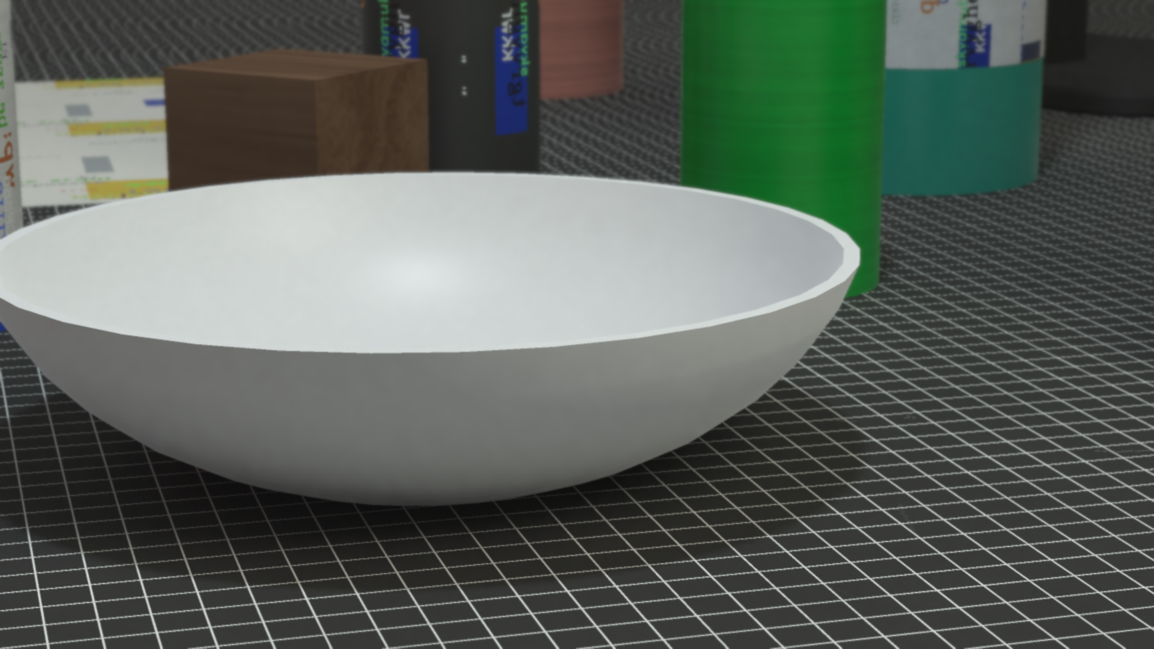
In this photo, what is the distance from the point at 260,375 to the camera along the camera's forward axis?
367 mm

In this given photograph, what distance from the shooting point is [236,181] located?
61.8 centimetres

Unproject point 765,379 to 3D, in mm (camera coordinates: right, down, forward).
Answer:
(33, 10, 406)

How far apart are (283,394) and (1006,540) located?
0.419 ft

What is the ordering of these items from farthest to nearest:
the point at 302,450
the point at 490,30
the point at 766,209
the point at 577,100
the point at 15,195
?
the point at 577,100
the point at 490,30
the point at 15,195
the point at 766,209
the point at 302,450

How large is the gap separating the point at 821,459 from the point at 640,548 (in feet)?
0.211

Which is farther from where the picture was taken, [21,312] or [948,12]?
[948,12]

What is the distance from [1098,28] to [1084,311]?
0.660 m

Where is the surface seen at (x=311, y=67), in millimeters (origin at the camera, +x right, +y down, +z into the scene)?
(-72, -70, 624)

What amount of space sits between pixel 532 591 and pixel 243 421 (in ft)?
0.181

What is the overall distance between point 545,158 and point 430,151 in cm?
13.0

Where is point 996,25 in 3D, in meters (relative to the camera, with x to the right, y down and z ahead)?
(0.131, -0.093, 0.714)

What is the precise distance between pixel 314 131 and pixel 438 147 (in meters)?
0.069

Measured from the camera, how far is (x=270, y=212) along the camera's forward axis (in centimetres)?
51.0

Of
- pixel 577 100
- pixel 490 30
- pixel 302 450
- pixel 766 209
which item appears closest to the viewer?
pixel 302 450

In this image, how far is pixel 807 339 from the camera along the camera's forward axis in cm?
41.1

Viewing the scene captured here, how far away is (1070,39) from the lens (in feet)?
3.177

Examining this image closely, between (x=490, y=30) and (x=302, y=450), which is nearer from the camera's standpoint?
(x=302, y=450)

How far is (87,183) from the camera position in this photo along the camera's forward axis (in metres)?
0.743

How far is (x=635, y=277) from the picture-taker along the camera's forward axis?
50.1cm

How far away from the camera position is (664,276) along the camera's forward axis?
497 mm

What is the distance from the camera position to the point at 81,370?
0.388 m
